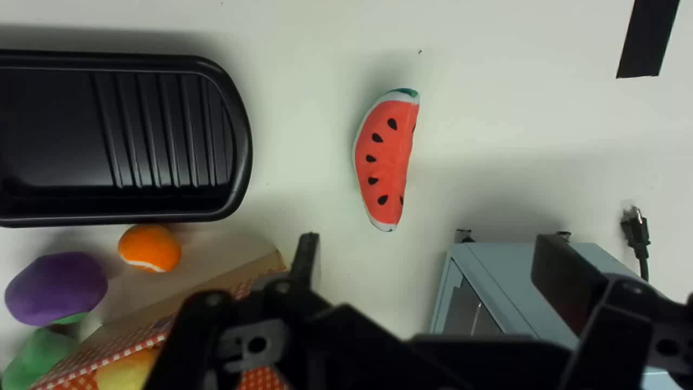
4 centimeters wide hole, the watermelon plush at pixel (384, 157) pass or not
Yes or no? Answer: No.
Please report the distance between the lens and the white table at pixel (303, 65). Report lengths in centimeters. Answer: About 36.8 centimeters.
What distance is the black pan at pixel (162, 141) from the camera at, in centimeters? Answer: About 37.3 centimeters.
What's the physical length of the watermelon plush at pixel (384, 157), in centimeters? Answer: About 12.9 centimeters.
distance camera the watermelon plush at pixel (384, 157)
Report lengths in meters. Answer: About 0.373 meters.
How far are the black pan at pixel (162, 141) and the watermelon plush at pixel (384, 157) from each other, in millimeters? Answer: About 209 millimeters.
